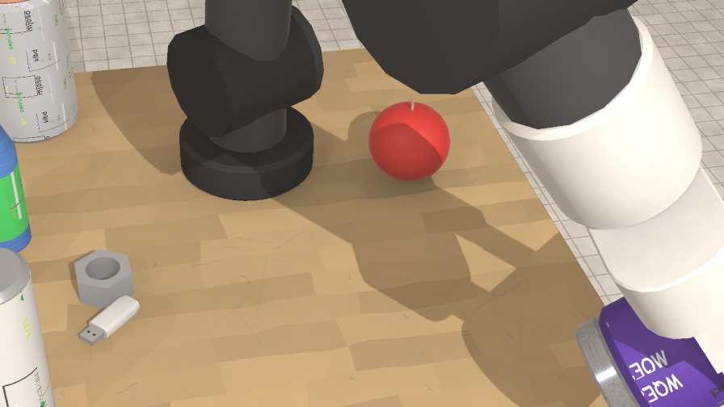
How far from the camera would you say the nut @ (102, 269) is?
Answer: 0.803 meters.
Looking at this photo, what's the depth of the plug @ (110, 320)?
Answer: 0.761 meters.
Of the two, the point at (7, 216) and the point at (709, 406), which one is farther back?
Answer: The point at (7, 216).
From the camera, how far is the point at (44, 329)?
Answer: 0.763 meters.
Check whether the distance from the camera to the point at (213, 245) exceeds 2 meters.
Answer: No.
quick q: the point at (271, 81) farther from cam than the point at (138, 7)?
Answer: No.
